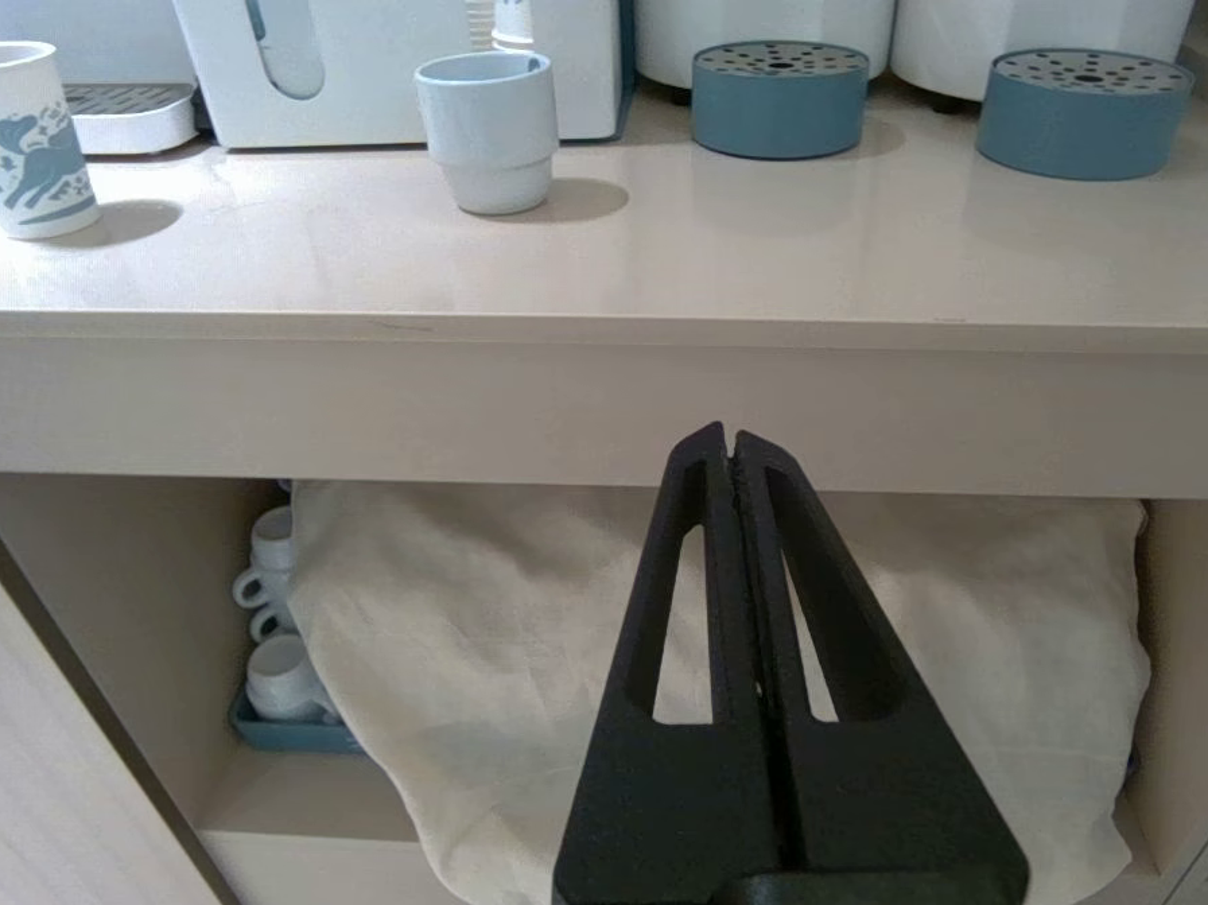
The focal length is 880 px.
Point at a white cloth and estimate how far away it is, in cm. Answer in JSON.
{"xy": [465, 581], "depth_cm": 72.6}
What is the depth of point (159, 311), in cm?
42.0
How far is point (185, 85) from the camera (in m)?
0.644
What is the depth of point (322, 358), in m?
0.431
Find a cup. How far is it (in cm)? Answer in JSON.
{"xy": [488, 96], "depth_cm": 46.0}
